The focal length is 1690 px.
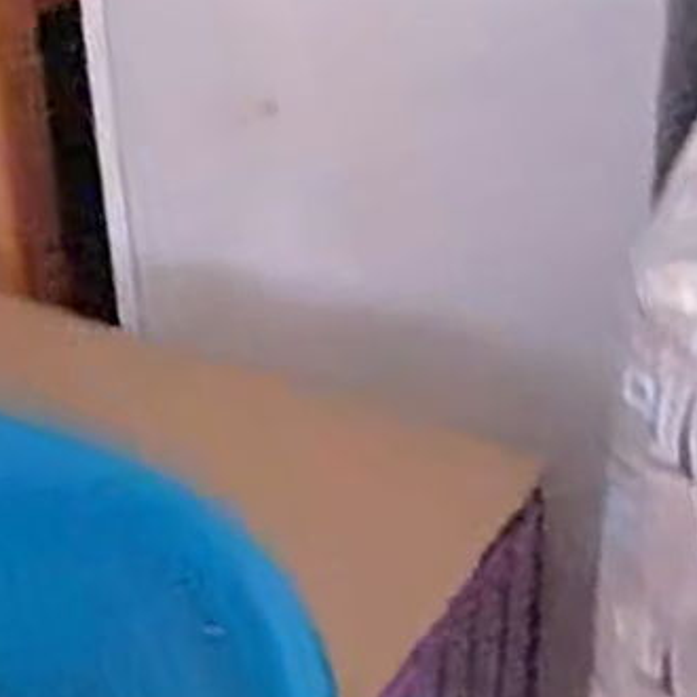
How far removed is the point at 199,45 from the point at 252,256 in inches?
4.86

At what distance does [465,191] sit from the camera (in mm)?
889

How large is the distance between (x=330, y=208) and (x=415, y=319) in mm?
78

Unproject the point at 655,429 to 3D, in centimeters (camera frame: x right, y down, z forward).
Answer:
(10.2, 2.7, 57.1)

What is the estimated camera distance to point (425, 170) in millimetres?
894

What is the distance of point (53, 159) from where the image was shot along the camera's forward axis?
1.14 m

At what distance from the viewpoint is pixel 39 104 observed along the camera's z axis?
112.4cm

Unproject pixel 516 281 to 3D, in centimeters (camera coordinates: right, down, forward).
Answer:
(8.8, -3.5, 89.6)

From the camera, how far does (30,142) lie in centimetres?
112.6

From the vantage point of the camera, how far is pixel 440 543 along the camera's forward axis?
38.06 inches

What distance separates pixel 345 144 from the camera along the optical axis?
904mm

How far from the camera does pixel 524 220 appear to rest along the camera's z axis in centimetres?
88.1

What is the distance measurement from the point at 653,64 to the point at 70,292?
0.48 meters

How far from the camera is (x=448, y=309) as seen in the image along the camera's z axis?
925mm

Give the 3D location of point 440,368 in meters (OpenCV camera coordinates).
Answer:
(0.051, 0.011, 0.952)
